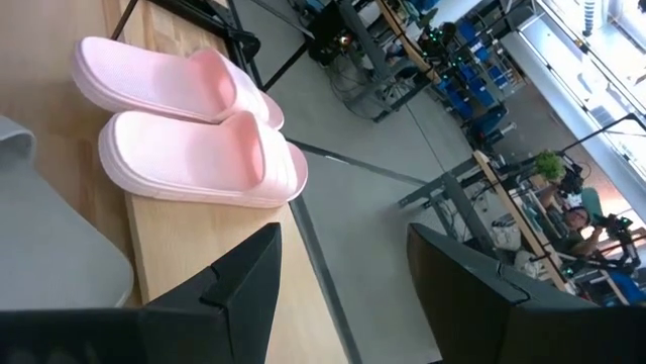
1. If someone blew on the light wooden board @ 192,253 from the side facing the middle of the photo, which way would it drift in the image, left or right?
left
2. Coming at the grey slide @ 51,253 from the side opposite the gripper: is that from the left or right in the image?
left
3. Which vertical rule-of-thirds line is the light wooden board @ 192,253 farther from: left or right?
right
